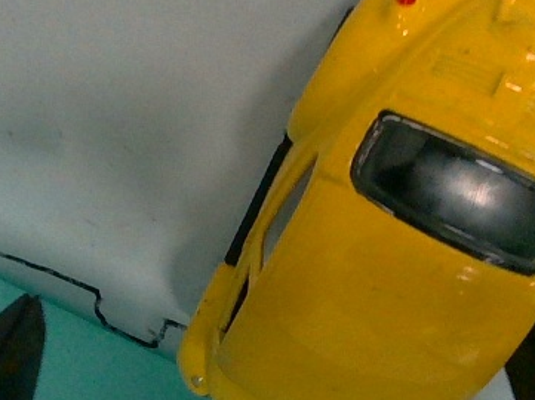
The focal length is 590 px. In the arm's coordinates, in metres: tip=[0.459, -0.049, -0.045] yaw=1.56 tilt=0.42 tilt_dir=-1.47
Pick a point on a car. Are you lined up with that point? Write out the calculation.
Car: at (430, 218)
Where the gripper would land: (258, 298)
Error right in the picture: about 0.023 m
Error up in the picture: about 0.029 m
Picture right, in the arm's axes = (cos(yaw), sin(yaw)) = (cos(1.56), sin(1.56)) = (0.011, 1.000)
Picture up, in the arm's axes = (-sin(yaw), cos(yaw)) = (-1.000, 0.011)
Move = error right * picture right + error up * picture up = 0.023 * (0.011, 1.000) + 0.029 * (-1.000, 0.011) = (-0.029, 0.023) m
Target = tip + move = (0.459, -0.049) + (-0.029, 0.023) = (0.430, -0.026) m
Distance to move = sqrt((-0.029)^2 + 0.023^2) = 0.037 m
Lined up (within 0.02 m)? 0.037 >= 0.02, so no
